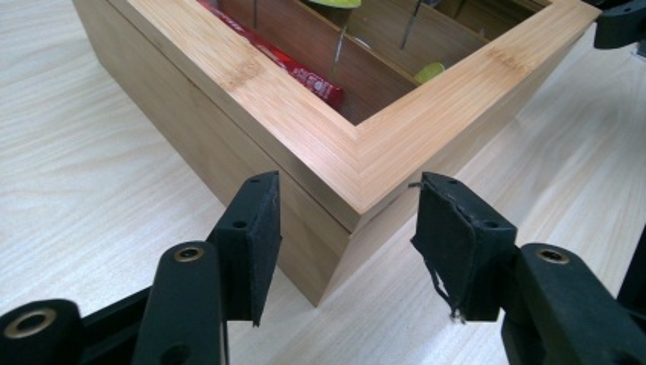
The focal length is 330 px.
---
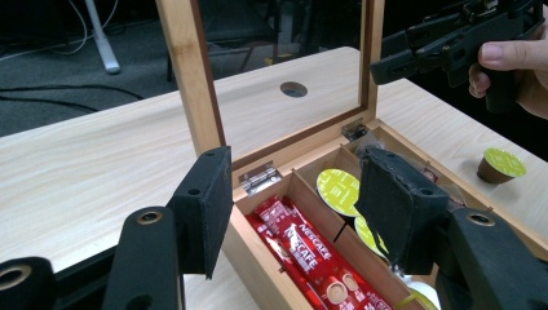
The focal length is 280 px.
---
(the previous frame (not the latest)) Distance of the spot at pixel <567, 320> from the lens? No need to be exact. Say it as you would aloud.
five centimetres

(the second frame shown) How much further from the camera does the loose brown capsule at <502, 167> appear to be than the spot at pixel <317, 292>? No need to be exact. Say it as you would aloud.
sixteen centimetres

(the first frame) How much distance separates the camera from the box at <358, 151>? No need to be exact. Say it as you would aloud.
ten centimetres

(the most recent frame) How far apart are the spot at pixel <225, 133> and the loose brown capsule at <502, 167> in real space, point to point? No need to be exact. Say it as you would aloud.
thirty-eight centimetres

